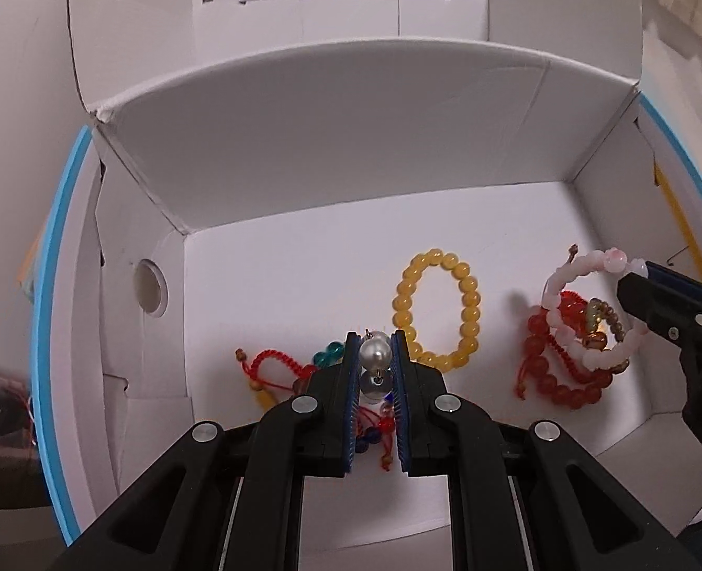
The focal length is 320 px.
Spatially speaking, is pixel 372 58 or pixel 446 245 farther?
pixel 446 245

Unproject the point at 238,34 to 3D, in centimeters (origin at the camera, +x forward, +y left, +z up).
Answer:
(24.8, 12.5, 26.0)

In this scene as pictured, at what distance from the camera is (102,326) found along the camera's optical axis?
0.11 metres

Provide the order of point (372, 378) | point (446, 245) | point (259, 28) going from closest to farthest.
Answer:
point (372, 378)
point (446, 245)
point (259, 28)

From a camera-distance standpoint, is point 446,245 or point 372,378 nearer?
point 372,378

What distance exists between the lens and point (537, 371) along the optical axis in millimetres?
170

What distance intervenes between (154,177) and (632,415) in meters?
0.36

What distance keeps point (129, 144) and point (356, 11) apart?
0.922 ft

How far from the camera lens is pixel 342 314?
190 mm

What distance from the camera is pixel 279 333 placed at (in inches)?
7.33

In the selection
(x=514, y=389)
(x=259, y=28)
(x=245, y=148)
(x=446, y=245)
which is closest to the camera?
(x=245, y=148)

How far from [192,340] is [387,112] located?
0.574 ft

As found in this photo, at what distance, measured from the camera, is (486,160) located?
0.637 feet

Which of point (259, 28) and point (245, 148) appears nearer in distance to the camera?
point (245, 148)

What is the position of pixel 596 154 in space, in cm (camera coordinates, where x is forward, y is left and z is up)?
(18.7, -19.6, 10.4)

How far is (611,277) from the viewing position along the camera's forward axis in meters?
0.20

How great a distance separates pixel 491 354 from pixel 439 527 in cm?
11.3

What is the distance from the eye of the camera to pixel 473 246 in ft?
0.67

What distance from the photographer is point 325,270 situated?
0.654ft

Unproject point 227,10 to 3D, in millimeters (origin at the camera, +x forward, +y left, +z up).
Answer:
(227, 138, 283)

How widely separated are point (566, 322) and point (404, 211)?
134 millimetres

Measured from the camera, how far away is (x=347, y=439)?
0.07 meters

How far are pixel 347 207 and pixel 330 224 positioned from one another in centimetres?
1.8
